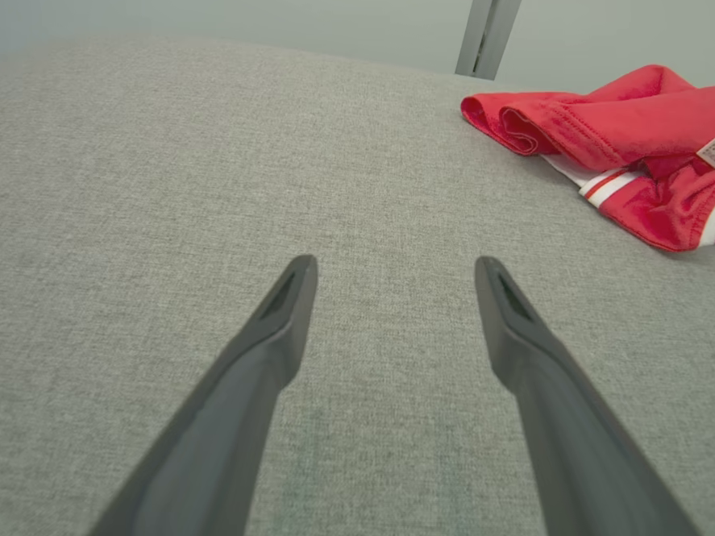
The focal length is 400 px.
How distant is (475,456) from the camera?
5.77 inches

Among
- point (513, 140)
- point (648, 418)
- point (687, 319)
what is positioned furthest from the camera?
point (513, 140)

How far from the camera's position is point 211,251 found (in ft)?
0.627

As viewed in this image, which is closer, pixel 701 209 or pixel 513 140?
pixel 701 209

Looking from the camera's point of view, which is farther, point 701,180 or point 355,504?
point 701,180

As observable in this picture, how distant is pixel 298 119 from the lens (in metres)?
0.275

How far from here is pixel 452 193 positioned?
0.771 feet

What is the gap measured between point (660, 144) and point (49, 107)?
39.9 cm

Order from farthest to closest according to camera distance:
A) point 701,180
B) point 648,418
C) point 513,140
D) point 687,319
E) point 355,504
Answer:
1. point 513,140
2. point 701,180
3. point 687,319
4. point 648,418
5. point 355,504

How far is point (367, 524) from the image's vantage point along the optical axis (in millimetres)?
133

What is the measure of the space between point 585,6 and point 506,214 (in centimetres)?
60.4

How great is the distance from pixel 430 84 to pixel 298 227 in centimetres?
23.9

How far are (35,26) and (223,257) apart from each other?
76.5cm

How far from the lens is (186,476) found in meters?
0.062

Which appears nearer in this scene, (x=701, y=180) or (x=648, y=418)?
(x=648, y=418)

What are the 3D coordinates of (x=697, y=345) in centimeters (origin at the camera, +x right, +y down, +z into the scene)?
(16.8, 3.9, 18.1)

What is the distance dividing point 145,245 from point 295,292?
5.15 inches

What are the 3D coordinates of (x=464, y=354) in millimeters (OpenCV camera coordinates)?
(47, 37, 170)

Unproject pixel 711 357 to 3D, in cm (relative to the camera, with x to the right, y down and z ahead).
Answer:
(17.2, 4.4, 17.7)

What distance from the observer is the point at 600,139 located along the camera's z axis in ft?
0.744

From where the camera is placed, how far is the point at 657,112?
23.0cm

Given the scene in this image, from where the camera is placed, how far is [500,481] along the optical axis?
142 mm

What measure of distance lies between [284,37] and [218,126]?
48.0 centimetres
